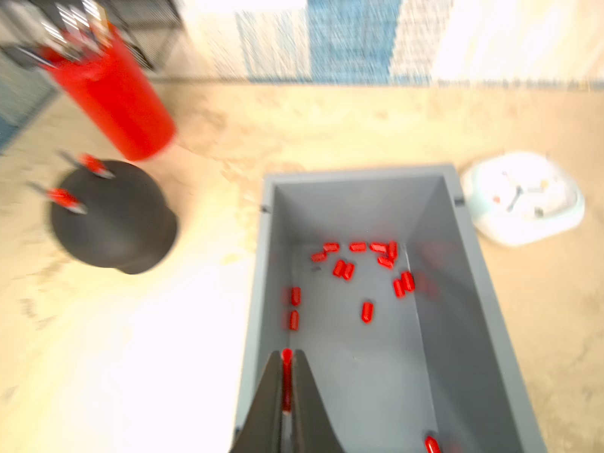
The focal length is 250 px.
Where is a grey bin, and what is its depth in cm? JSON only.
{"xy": [416, 373], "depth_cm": 23.5}
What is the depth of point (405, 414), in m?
0.22
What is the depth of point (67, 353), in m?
0.30
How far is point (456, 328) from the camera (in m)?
0.18
